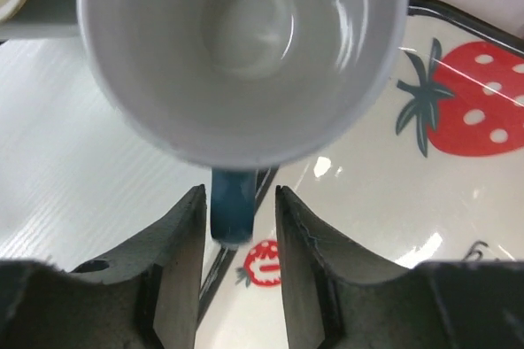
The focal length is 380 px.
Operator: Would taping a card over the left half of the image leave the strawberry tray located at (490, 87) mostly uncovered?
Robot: Yes.
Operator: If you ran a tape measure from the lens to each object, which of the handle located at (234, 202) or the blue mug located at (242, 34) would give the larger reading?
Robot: The blue mug.
